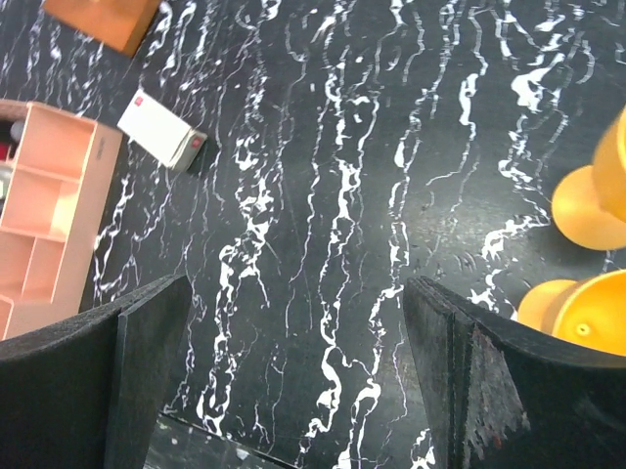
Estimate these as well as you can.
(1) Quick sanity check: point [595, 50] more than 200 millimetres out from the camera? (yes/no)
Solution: Yes.
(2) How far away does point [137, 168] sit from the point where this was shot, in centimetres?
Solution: Approx. 52 centimetres.
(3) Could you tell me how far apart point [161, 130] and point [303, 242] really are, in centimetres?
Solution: Approx. 22 centimetres.
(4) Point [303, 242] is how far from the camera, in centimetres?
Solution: Approx. 42 centimetres.
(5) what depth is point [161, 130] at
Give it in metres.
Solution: Approx. 0.46 metres.
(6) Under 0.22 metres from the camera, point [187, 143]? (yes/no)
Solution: No.
